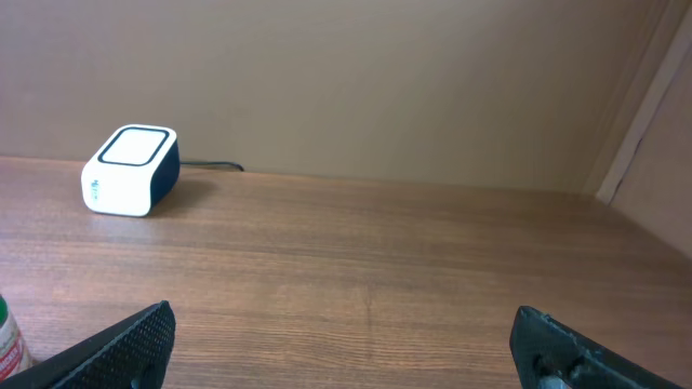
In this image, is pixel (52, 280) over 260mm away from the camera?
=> yes
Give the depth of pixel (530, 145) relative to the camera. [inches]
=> 24.8in
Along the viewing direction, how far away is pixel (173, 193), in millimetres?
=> 527mm
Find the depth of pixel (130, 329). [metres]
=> 0.076m
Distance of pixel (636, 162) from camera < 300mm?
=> no
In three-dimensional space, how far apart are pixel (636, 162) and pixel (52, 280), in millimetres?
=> 860mm
